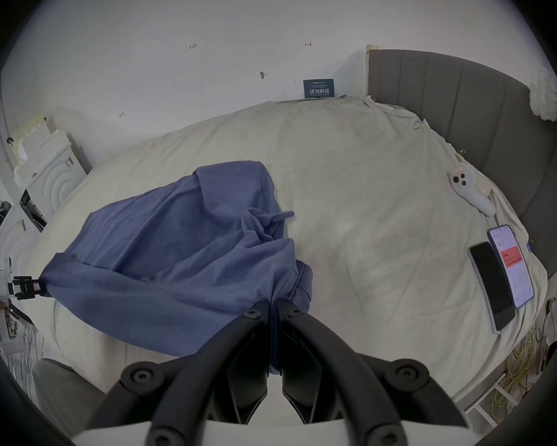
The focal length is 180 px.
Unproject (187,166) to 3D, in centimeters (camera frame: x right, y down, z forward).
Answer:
(-25.8, -16.0, 46.0)

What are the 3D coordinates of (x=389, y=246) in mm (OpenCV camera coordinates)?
(156, 33, 225)

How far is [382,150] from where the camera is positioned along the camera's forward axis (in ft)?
1.204

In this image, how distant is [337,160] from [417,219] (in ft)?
0.665

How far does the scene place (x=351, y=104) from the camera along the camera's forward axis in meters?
0.662

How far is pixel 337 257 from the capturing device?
23.0cm

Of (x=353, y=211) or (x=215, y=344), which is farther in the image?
(x=353, y=211)

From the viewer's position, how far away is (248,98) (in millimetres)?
878

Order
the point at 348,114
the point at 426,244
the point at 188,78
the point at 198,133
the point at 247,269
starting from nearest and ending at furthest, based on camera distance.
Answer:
the point at 247,269
the point at 426,244
the point at 348,114
the point at 198,133
the point at 188,78

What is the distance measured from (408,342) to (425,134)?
0.553 m

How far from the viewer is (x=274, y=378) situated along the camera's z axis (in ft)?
0.481

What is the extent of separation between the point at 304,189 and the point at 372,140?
264 mm

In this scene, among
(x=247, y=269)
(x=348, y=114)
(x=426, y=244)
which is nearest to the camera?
(x=247, y=269)

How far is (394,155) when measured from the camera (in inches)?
13.71

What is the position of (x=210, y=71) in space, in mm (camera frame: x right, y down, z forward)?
(-375, -839, 732)

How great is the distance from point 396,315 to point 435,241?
13.8 centimetres

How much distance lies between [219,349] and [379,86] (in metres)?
1.037

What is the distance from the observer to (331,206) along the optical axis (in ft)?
0.937

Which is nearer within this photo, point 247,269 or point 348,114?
point 247,269

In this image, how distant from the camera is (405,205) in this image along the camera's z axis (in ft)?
0.859

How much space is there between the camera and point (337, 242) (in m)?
0.244

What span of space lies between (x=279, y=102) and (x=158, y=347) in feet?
3.397

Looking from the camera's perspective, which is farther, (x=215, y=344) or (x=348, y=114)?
(x=348, y=114)
